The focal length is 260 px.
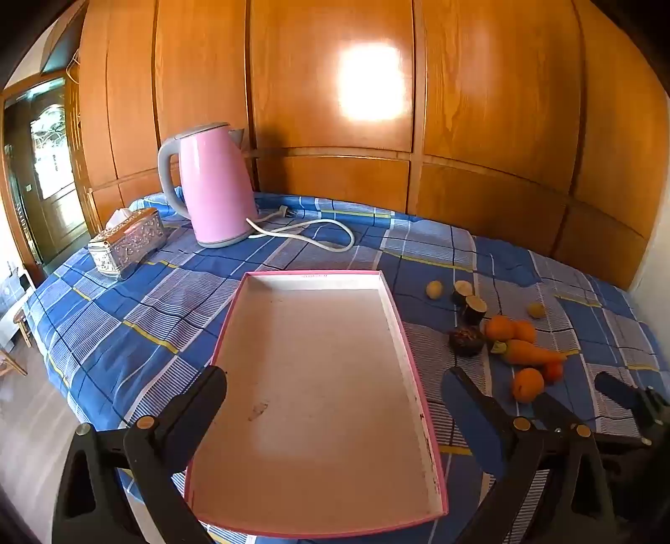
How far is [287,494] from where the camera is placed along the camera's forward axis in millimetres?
152

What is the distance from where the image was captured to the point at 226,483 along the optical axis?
15.3 centimetres

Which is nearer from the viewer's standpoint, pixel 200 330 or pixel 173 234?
pixel 200 330

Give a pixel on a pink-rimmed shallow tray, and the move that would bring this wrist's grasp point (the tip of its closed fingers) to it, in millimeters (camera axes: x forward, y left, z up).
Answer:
(398, 332), offset (133, -70, -9)

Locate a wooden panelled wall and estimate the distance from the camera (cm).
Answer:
[335, 104], 43.7 cm

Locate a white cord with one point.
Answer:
[306,234]

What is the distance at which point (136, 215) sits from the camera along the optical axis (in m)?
0.436

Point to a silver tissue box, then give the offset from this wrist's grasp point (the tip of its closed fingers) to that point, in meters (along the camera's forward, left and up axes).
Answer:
(125, 243), offset (0.267, 0.429, 0.135)

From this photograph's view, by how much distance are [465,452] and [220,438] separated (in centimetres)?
21.9

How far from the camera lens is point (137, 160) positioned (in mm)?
651

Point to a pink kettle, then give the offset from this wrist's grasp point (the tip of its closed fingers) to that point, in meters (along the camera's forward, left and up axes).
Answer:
(209, 192), offset (0.283, 0.229, 0.218)

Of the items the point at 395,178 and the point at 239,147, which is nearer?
the point at 239,147

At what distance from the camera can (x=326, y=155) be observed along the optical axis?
516mm

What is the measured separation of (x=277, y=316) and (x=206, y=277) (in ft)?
0.559

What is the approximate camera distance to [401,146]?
0.458 m

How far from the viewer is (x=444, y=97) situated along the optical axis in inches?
14.22

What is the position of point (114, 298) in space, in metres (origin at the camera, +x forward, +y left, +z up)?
(0.356, 0.413, -0.013)

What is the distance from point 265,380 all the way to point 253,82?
0.627 metres

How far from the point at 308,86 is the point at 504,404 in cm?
64.6

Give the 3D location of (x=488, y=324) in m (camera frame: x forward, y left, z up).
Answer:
(0.278, -0.195, -0.042)

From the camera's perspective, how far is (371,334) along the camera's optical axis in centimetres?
29.3

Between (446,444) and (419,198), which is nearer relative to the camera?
(446,444)
